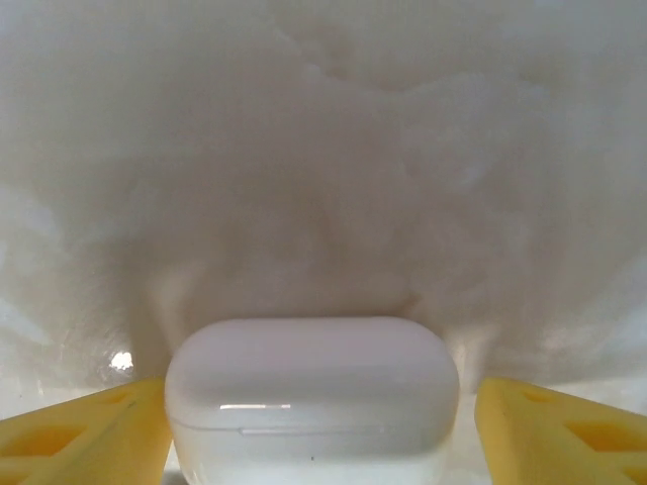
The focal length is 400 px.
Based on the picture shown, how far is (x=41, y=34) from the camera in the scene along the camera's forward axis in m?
0.070

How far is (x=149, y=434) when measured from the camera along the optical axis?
8.2 centimetres

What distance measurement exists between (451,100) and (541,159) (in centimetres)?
2.2

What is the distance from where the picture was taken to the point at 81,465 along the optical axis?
0.060 meters

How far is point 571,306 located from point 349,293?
5.1 centimetres

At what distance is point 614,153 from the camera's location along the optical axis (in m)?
0.078

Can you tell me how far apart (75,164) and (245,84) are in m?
0.038

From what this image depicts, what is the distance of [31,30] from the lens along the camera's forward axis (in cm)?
7.0

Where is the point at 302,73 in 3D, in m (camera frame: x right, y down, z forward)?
(-0.004, -0.032, 0.072)

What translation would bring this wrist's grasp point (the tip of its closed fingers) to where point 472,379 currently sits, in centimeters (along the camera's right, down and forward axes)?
(3.6, -0.3, 0.3)

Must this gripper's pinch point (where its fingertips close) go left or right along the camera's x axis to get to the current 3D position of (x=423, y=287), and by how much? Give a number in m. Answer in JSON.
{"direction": "right", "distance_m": 0.021}

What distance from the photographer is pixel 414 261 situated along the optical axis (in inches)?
3.36

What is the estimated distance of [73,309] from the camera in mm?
89

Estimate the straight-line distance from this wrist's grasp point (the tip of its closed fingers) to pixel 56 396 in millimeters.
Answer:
67

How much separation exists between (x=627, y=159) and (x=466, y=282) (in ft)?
0.129

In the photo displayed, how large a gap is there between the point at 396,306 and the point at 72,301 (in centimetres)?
7.3

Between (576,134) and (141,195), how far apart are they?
8.7 centimetres

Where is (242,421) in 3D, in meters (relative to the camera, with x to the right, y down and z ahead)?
(-0.015, 0.033, 0.074)

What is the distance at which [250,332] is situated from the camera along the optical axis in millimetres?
80

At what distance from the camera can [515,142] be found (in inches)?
3.03

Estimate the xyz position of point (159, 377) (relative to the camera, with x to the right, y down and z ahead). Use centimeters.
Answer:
(-4.0, 3.1, 9.5)
